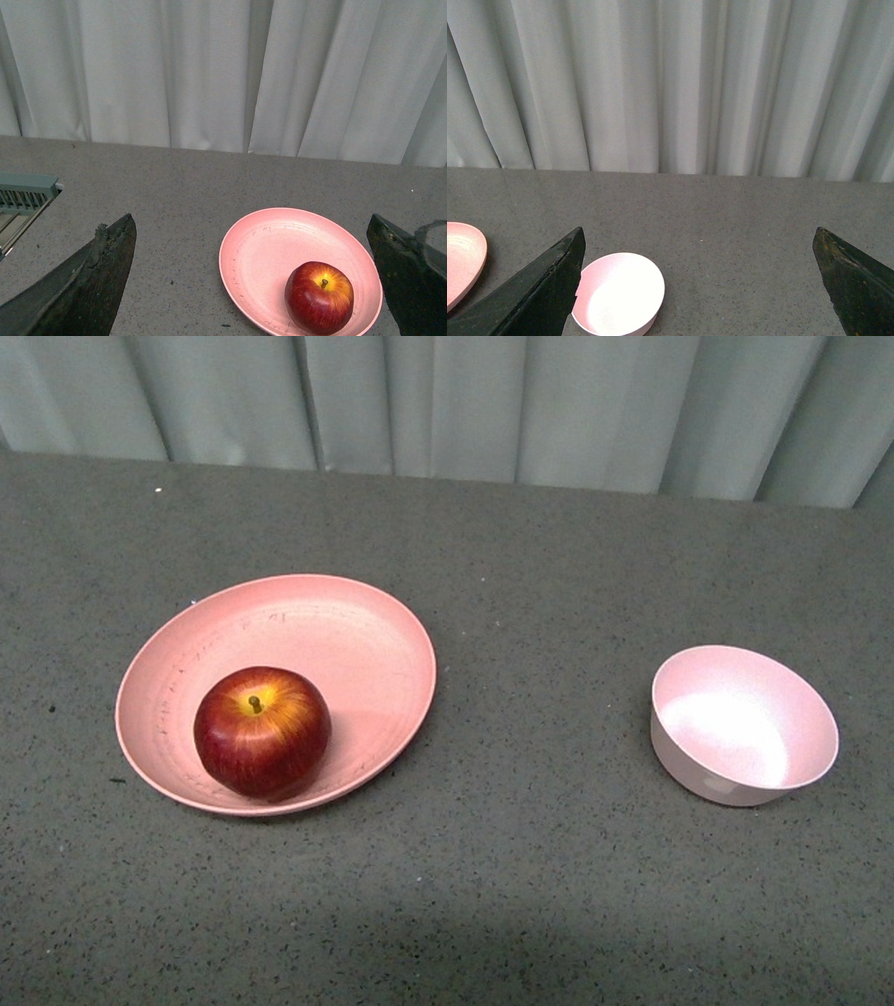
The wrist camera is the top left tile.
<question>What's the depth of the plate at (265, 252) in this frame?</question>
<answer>Somewhere near 438 mm.</answer>
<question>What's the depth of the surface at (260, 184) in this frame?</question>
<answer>Somewhere near 601 mm.</answer>
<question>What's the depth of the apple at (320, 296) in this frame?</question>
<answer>Somewhere near 303 mm.</answer>
